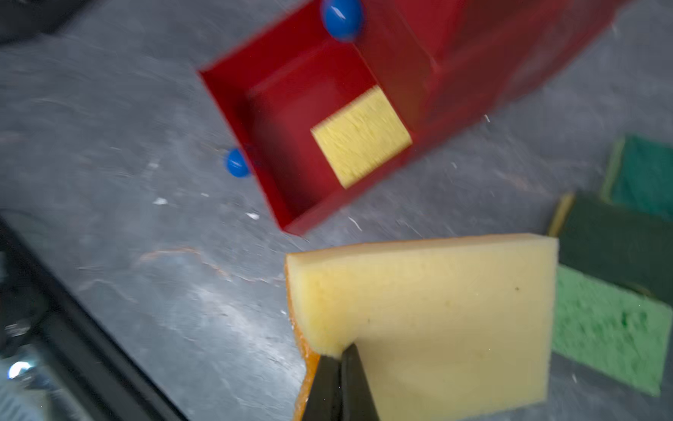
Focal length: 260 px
How far back from the lens is the surface at (492,206) in cm? about 26.6 cm
What is the depth value of the surface at (109,53) in cm? about 36.2 cm
For this image, determine the depth of the surface at (97,201). Give it in cm. about 31.9 cm
I need the depth offset of the surface at (353,168) relative to the surface at (495,19), please. Give it in cm. about 14.7 cm
From the camera's point of view, is the surface at (333,207) or the surface at (243,180) farther away? the surface at (243,180)
How far is the surface at (495,19) to the surface at (492,206) in cm? about 18.6 cm
Between the surface at (109,53) and the surface at (333,207), what's the distance in cm? about 39.1 cm
